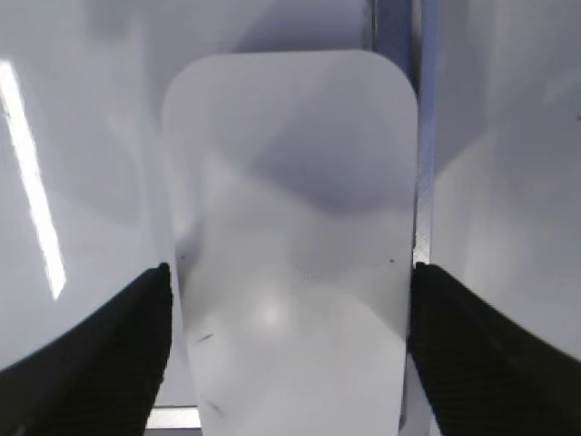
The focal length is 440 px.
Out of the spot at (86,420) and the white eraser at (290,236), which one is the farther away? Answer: It's the white eraser at (290,236).
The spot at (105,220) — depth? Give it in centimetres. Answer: Estimated at 15.1 cm.
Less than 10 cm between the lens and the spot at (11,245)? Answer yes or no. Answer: No
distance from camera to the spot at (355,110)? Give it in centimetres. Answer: 10.5 cm, roughly.
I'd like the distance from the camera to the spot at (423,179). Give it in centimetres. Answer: It's 14.7 cm away.
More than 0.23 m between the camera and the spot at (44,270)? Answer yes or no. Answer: No
